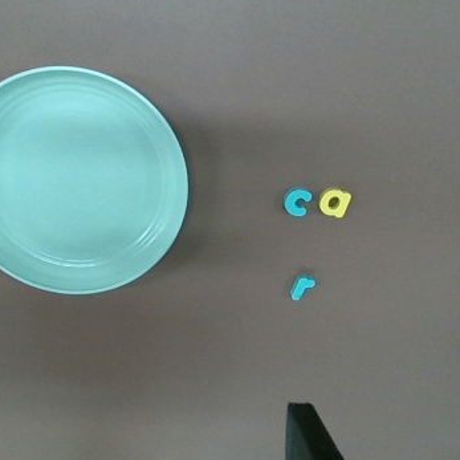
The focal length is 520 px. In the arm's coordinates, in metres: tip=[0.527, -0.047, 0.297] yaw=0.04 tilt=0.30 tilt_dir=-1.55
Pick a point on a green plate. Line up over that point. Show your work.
Green plate: pixel (69, 184)
Where the gripper would land: (159, 161)
Gap right in the picture ≈ -0.079 m
Gap up in the picture ≈ -0.021 m
Picture right, in the arm's axes = (cos(yaw), sin(yaw)) = (cos(0.04), sin(0.04)) = (0.999, 0.040)
Picture up, in the arm's axes = (-sin(yaw), cos(yaw)) = (-0.040, 0.999)
Move = gap right × picture right + gap up × picture up = -0.079 × (0.999, 0.040) + (-0.021) × (-0.040, 0.999) = (-0.078, -0.024) m
Goal = tip + move = (0.527, -0.047) + (-0.078, -0.024) = (0.449, -0.071) m
Distance to move = √((-0.078)² + (-0.024)²) = 0.082 m
Lined up already (within 0.02 m)? 0.082 ≥ 0.02, so no
